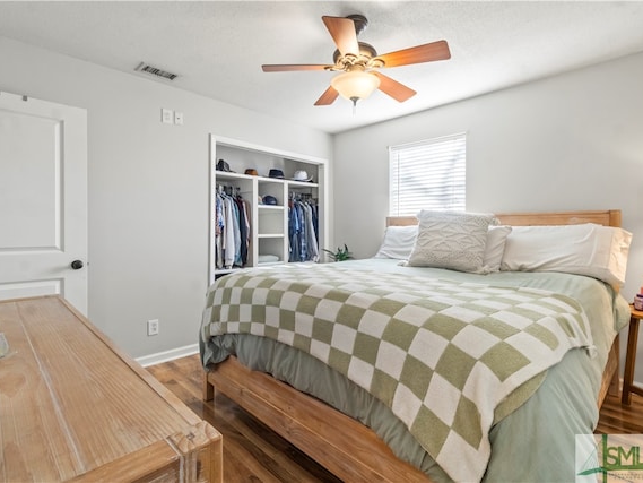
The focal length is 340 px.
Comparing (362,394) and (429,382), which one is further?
(362,394)

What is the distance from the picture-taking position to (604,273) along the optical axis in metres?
2.01

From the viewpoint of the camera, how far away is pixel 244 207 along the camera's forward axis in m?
3.65

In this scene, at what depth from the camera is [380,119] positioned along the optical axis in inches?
149

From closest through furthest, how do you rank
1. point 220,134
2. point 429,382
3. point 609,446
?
point 429,382 → point 609,446 → point 220,134

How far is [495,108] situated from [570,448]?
9.56ft

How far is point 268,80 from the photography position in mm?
2848

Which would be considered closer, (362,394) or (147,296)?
(362,394)

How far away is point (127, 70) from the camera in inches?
106

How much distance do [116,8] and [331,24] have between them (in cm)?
127

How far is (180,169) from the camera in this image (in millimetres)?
3037

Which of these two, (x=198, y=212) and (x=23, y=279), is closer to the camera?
(x=23, y=279)

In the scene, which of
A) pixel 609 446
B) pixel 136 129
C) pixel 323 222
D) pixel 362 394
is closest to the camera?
pixel 362 394

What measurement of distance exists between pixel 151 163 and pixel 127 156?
0.19 metres

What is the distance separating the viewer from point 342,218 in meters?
4.33

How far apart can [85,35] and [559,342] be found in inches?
120

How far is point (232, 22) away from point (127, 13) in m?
0.59

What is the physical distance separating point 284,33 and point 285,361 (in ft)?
6.41

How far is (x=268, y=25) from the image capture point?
81.5 inches

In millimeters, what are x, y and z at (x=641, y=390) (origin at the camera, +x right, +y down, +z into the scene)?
(2013, 939, 2087)

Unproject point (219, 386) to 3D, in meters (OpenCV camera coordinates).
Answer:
(-0.60, 0.86, 2.04)

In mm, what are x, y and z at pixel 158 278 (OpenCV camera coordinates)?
(-1377, 317, 2919)

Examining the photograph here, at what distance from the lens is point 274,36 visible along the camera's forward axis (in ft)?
7.20
